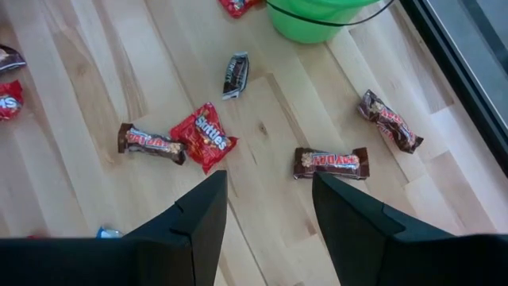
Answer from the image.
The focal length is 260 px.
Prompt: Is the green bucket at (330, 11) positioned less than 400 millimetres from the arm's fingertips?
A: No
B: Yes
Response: B

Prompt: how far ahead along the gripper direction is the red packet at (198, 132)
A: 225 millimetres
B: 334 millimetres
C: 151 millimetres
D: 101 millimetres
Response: A

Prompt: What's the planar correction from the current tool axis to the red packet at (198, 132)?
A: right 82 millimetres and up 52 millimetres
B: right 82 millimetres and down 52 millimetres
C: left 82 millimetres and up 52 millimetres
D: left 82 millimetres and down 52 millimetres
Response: D

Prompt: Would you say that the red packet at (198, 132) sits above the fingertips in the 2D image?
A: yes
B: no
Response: A

